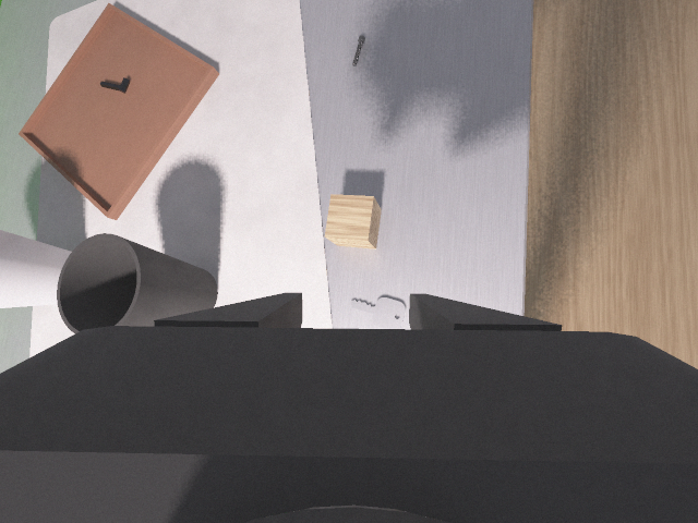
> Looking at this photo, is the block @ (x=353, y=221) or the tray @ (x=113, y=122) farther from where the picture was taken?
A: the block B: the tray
B
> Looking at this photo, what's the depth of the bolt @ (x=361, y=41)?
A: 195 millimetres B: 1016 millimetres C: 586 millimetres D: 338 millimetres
D
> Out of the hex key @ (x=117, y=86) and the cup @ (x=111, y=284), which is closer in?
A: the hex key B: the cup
B
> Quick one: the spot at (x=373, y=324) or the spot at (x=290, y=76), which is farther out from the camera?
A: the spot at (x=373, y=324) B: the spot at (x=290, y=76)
B
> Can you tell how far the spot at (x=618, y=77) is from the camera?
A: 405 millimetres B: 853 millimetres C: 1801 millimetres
B
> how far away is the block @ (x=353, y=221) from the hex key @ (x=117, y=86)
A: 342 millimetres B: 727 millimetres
A
